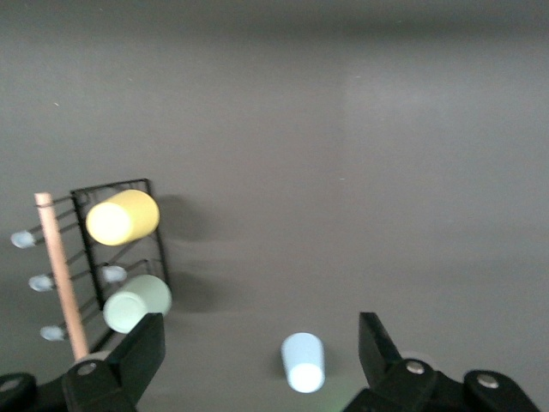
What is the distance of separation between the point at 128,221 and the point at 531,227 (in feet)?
2.280

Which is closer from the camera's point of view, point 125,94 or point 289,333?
point 125,94

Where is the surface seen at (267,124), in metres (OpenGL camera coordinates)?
(-0.016, 0.139, -0.560)

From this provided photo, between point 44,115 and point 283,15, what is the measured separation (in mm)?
427

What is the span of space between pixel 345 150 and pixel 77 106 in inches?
17.90

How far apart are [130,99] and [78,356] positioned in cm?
39.5

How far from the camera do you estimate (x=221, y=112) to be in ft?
1.818

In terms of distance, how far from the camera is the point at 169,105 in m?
0.550

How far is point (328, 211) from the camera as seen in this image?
59.2 centimetres

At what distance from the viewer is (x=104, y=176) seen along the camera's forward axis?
1.868 feet

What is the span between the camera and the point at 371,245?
60.7 cm

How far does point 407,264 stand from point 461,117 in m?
0.278

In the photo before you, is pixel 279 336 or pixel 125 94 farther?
pixel 279 336

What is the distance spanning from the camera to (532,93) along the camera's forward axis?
564 mm

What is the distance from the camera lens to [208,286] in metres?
0.613

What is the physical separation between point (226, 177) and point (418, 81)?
362mm

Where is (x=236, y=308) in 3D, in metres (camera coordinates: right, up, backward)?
(-0.076, -0.190, -0.623)

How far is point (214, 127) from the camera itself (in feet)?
1.833

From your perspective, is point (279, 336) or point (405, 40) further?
point (279, 336)

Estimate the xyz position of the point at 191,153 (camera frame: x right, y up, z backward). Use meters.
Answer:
(-0.145, 0.092, -0.566)

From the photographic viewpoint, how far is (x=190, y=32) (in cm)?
52.9
